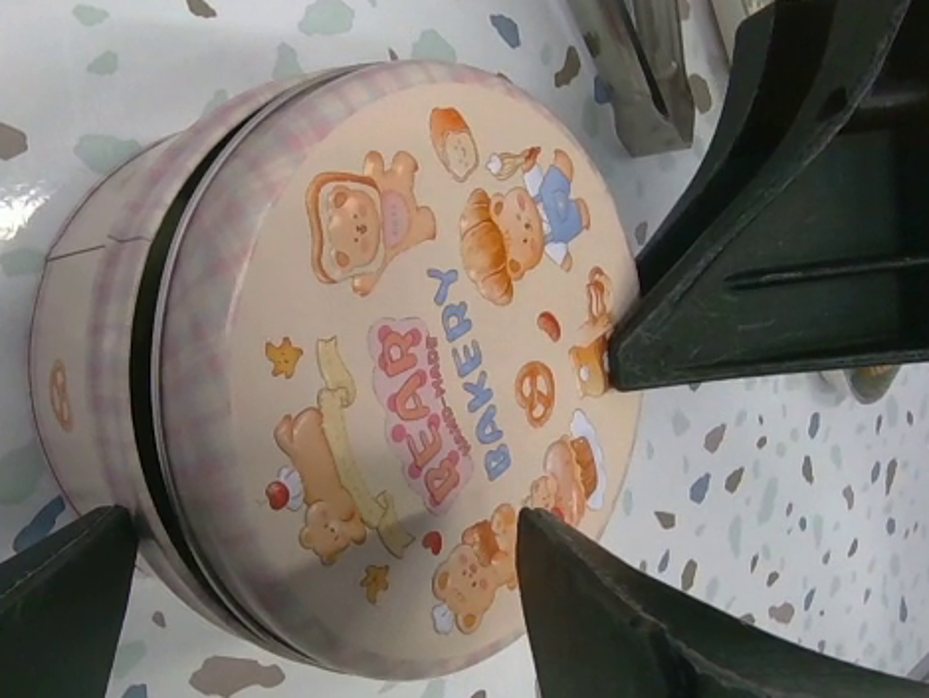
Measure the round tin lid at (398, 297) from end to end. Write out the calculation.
True size ≈ 12.3 cm
Endpoints: (398, 64), (398, 677)
Size in the image = 677 − 64 = 613 px
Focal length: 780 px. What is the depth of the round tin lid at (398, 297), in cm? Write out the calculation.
Distance = focal length × true size ÷ size in the image = 780 × 12.3 ÷ 613 = 15.7 cm
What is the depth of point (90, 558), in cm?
12.2
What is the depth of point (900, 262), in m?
0.18
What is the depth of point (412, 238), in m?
0.15
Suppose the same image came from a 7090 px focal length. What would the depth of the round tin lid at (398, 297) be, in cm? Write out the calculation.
Distance = focal length × true size ÷ size in the image = 7090 × 12.3 ÷ 613 = 142.3 cm
